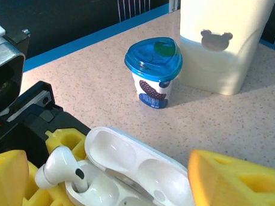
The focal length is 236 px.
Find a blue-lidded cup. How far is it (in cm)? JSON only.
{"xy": [154, 73], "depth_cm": 37.6}
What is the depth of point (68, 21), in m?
0.650
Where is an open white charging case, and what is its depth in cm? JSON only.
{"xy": [136, 181], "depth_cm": 11.4}
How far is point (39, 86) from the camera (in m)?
0.177
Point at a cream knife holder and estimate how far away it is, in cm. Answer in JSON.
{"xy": [228, 24], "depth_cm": 35.6}
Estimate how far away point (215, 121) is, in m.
0.404
